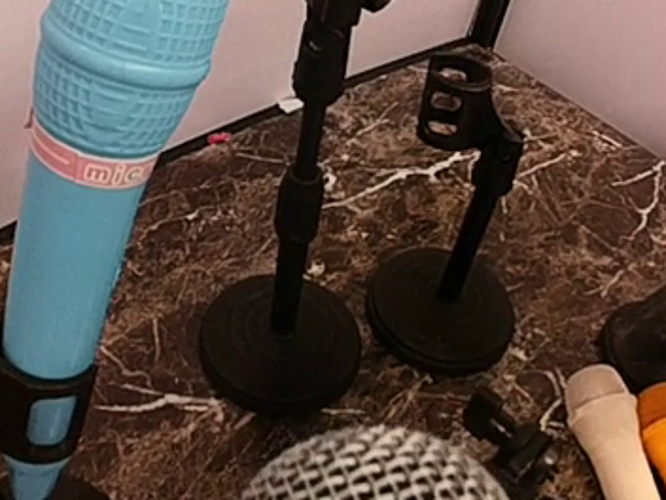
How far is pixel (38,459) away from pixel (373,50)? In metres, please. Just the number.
0.628
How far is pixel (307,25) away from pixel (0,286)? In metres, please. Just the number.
0.310
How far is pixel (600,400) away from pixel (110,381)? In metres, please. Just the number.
0.317
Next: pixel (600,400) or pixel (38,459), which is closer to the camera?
pixel (38,459)
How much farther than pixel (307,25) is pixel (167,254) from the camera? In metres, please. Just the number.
0.213
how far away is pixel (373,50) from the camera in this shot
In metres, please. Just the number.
0.737
